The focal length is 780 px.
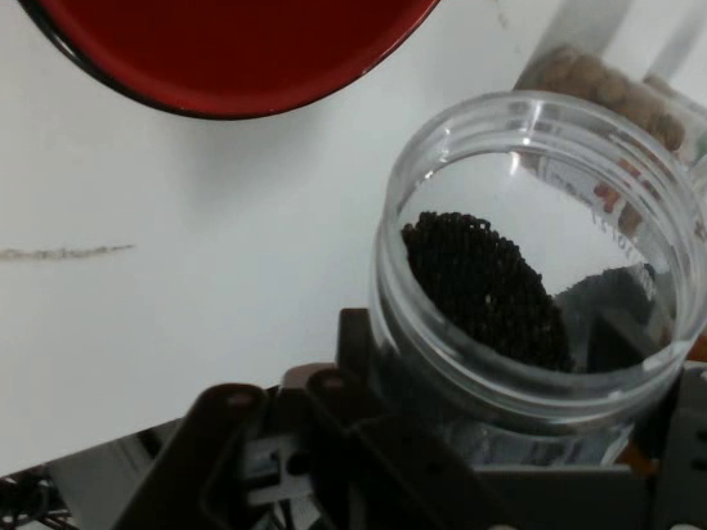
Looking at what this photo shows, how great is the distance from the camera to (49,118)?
0.266 meters

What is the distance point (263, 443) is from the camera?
13.5cm

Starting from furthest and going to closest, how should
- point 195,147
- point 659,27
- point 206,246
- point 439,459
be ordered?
point 659,27 > point 206,246 > point 195,147 > point 439,459

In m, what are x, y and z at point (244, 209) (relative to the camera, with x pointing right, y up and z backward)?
(-0.049, 0.025, -0.348)

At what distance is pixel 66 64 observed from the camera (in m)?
0.258

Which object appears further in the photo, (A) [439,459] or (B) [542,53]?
(B) [542,53]

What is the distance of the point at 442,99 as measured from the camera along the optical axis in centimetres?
38.5

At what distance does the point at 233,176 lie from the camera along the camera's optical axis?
0.332 metres

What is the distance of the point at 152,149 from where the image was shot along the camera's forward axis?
0.299 metres

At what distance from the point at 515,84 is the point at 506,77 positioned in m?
0.010

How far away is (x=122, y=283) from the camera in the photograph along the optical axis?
0.333m

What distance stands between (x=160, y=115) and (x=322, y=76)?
79mm

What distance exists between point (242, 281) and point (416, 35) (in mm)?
141

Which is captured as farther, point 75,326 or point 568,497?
point 75,326

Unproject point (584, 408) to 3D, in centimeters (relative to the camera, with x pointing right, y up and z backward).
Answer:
(4.2, -2.6, -14.2)

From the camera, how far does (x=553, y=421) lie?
145mm

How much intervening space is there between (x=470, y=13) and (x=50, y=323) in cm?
22.9
